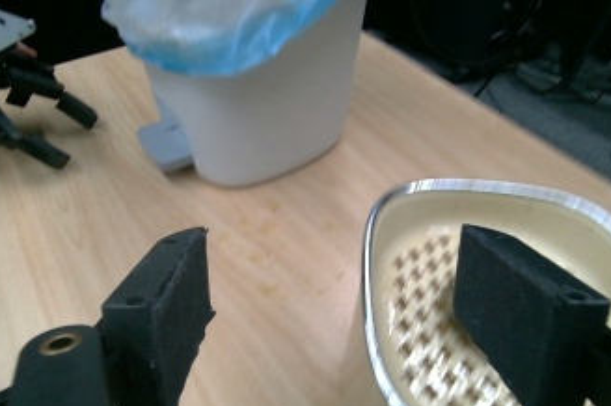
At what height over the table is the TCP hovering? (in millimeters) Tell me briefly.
The drop is 202 millimetres.
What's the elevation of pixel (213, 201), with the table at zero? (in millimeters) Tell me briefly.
Its height is 0 millimetres.
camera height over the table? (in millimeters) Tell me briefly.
The camera is at 293 millimetres.
